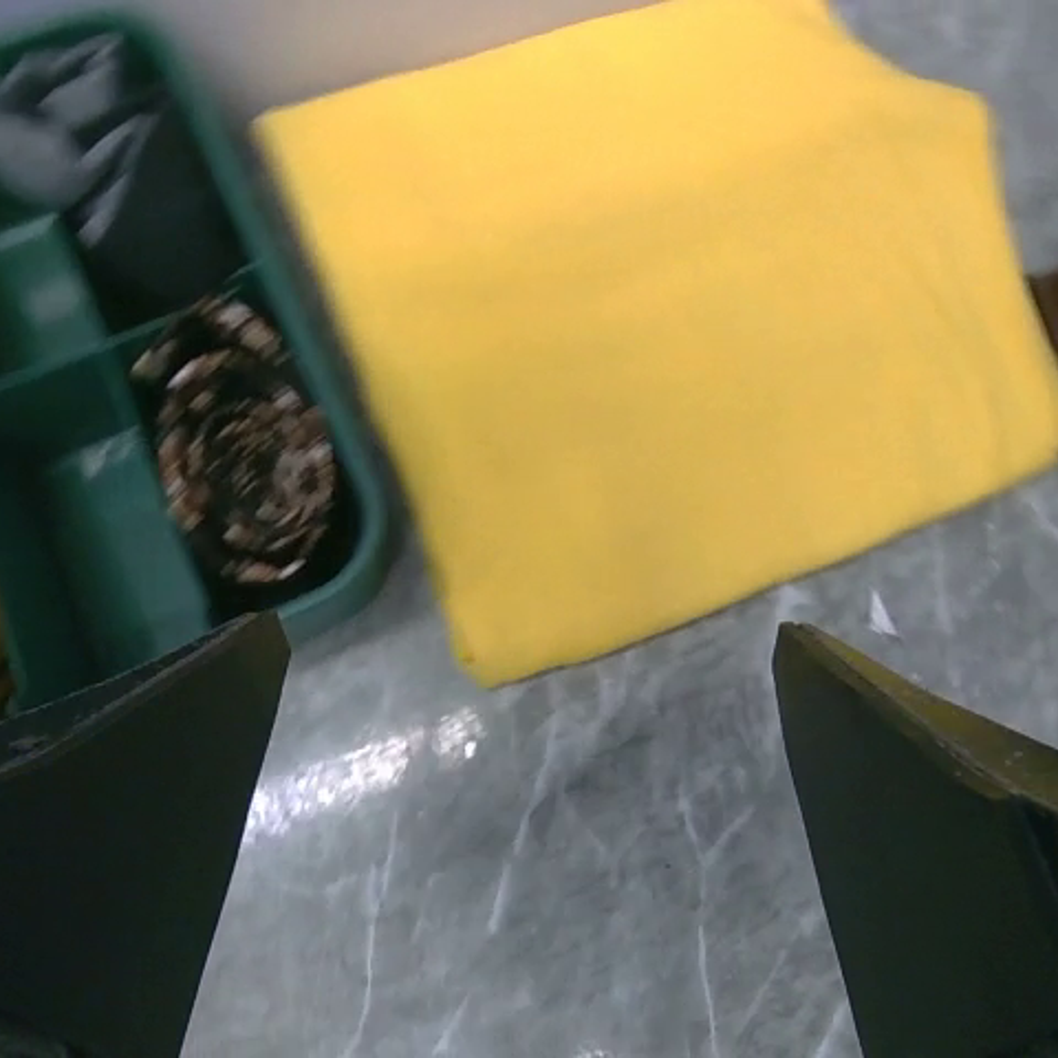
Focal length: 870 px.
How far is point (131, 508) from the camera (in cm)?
34.4
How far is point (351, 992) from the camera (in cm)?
31.1
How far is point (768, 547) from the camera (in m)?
0.334
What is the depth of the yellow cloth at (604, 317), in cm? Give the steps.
True span ≈ 28.0 cm
Edge pixels: (370, 408), (993, 168)
Span in the image = sqrt((993 - 370)^2 + (408 - 168)^2) = 668 px
Depth = focal length * true span / span in the image = 870 * 28.0 / 668 = 36.5 cm
